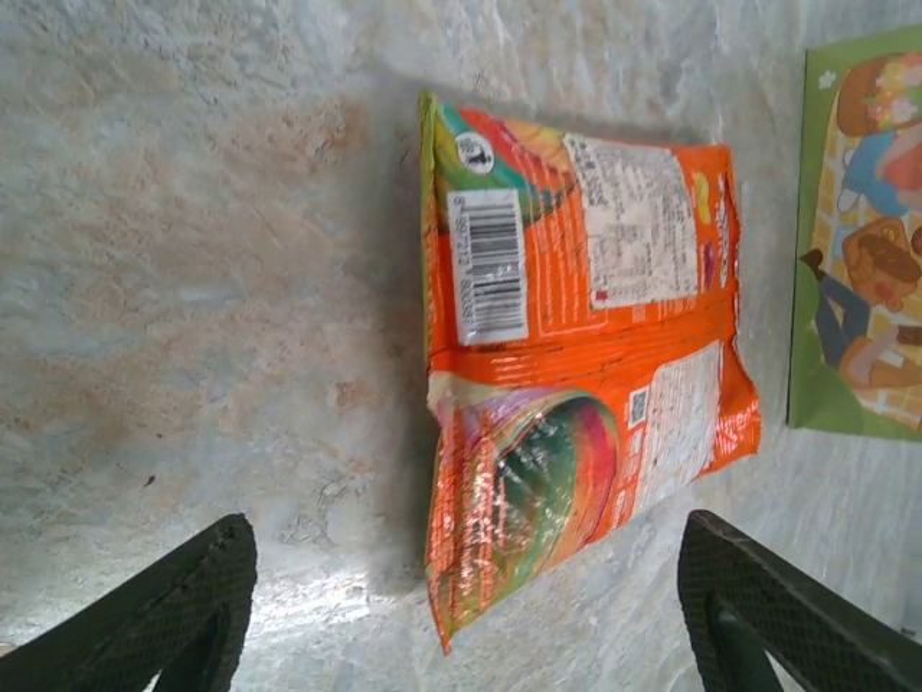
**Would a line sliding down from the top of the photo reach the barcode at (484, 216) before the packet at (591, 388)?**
yes

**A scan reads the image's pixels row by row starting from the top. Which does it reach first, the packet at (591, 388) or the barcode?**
the barcode

